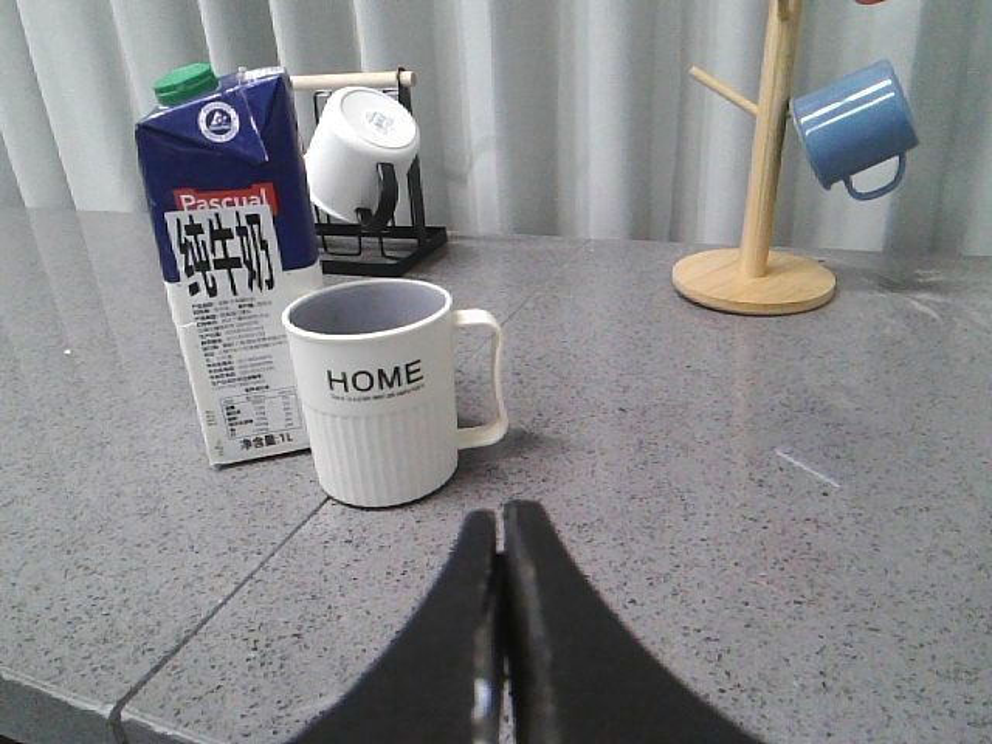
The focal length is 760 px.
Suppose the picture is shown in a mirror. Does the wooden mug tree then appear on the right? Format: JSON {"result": "no"}
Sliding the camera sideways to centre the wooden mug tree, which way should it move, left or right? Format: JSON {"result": "right"}
